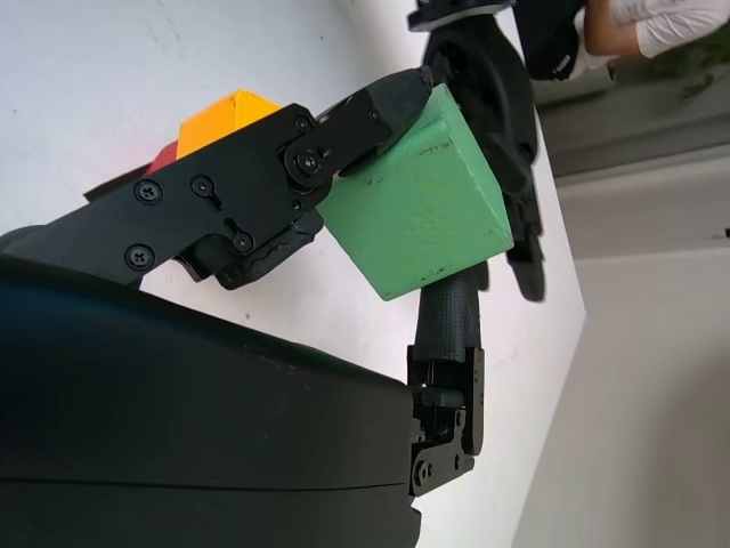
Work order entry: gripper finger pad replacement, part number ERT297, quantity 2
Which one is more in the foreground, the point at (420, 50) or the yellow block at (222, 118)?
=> The yellow block at (222, 118)
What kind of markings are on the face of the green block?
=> Small dark scuffs and specks
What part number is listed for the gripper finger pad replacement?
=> ERT297
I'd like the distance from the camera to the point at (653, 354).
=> 823 mm
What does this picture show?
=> Black robotic gripper fingers are around a colored block above a white surface, with other blocks partly hidden behind and part of a person at the top right.
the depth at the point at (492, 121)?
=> 241 mm
